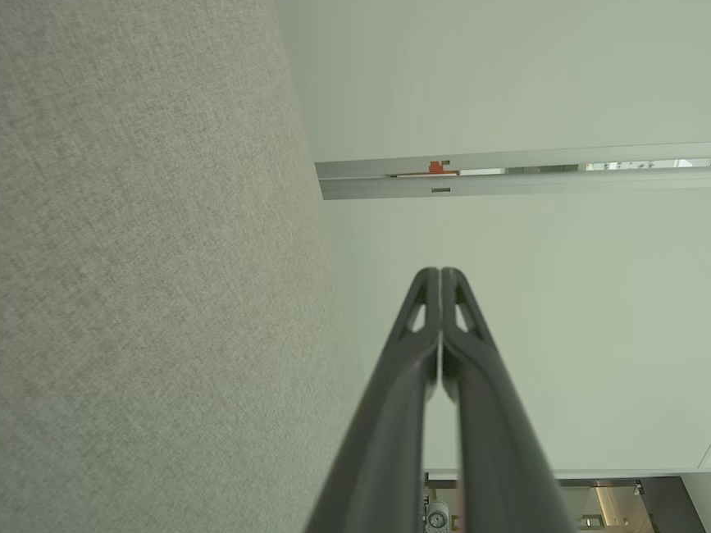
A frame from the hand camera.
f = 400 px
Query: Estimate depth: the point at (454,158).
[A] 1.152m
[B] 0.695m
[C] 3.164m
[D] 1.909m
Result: B
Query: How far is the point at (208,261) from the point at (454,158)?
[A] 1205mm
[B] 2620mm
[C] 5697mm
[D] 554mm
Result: D
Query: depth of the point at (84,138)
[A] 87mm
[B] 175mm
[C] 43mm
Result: B
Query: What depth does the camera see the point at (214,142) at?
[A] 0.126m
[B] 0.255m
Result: B
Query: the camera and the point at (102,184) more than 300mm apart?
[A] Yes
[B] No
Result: B
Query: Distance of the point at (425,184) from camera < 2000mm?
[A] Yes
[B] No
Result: A
